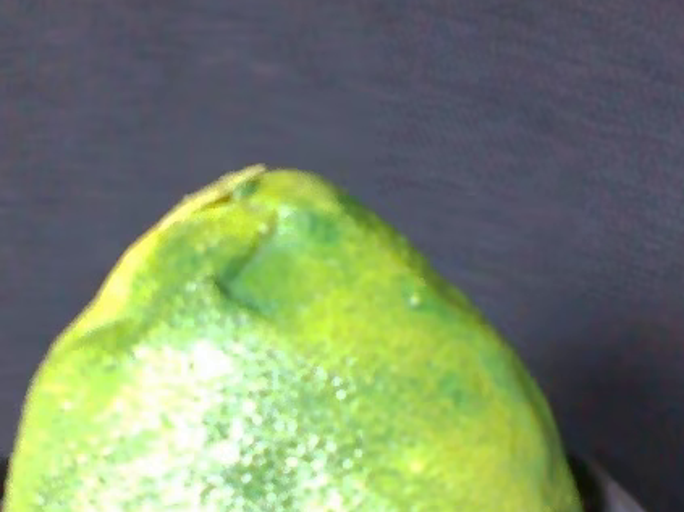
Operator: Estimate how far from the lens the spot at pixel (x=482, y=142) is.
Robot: 263 mm.
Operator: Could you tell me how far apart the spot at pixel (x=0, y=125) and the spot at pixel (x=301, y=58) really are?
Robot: 84 mm.
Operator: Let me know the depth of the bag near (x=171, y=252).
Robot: Not in the image.
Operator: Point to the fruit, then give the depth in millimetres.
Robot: (x=296, y=451), 86 mm
